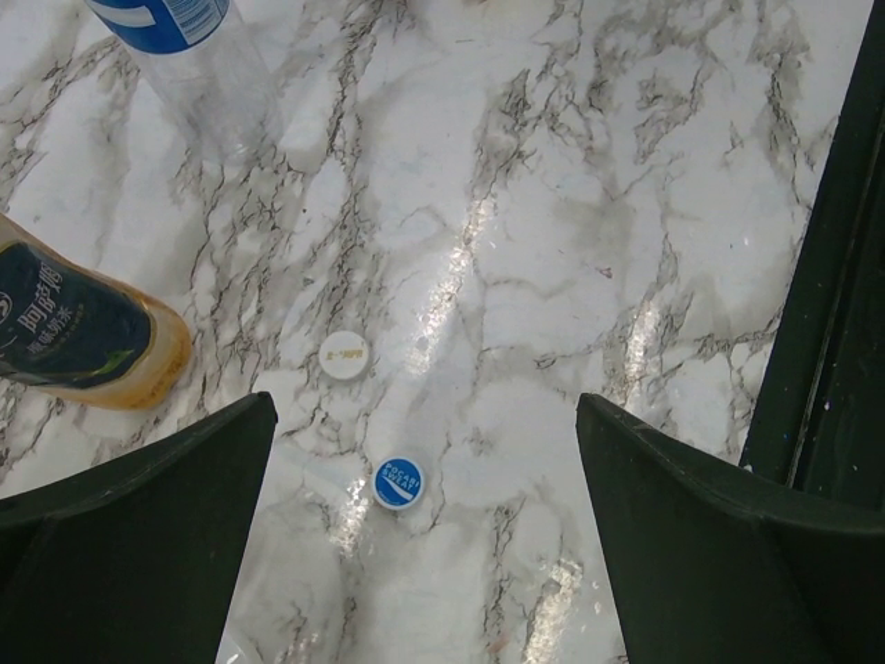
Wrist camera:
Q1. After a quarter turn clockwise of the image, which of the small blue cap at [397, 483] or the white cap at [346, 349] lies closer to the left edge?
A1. the small blue cap

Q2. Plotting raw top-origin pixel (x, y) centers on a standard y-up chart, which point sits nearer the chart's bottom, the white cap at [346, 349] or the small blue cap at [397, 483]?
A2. the white cap

